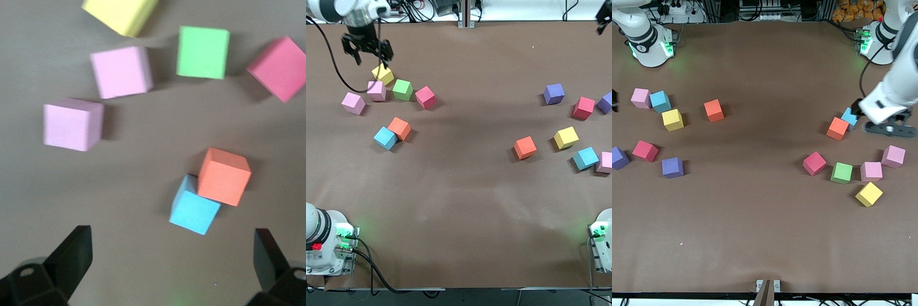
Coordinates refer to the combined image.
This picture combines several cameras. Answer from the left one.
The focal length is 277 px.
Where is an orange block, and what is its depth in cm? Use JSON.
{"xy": [224, 175], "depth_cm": 40.0}
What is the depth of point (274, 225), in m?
0.487
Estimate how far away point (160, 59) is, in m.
0.413
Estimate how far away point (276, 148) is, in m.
0.446
